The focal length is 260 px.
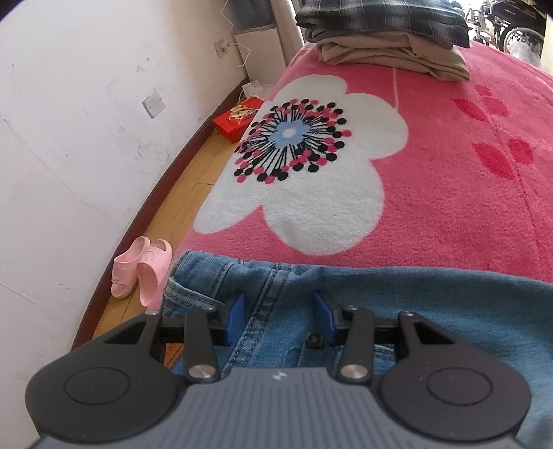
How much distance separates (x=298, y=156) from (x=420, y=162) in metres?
0.12

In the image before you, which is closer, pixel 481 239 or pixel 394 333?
pixel 394 333

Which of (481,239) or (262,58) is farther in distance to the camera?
(262,58)

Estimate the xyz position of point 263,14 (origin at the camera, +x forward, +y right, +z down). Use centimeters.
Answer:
(98.1, -7.7, -116.4)

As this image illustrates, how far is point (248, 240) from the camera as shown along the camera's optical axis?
206 mm

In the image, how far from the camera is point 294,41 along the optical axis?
1.05 metres

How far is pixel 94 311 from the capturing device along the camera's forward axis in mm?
758

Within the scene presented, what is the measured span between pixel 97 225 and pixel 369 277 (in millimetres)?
928

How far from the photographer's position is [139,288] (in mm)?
813

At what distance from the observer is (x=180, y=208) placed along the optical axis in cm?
96.4

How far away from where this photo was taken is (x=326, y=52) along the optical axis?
31.7 centimetres

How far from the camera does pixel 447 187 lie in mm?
180

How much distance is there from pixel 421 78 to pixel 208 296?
0.37 m

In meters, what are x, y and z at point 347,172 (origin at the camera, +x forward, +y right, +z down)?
(0.210, 0.059, -0.053)

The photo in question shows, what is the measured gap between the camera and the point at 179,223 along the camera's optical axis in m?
0.92

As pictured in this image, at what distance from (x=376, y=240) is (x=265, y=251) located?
8.3 centimetres

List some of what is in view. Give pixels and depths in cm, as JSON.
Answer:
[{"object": "red box", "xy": [238, 119], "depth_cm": 108.1}, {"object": "white wall", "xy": [69, 138], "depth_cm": 56.6}, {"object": "blue denim jeans", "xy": [397, 304], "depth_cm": 13.3}, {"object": "big white flower", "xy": [337, 201], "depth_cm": 19.7}]

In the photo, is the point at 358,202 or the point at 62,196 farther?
the point at 62,196
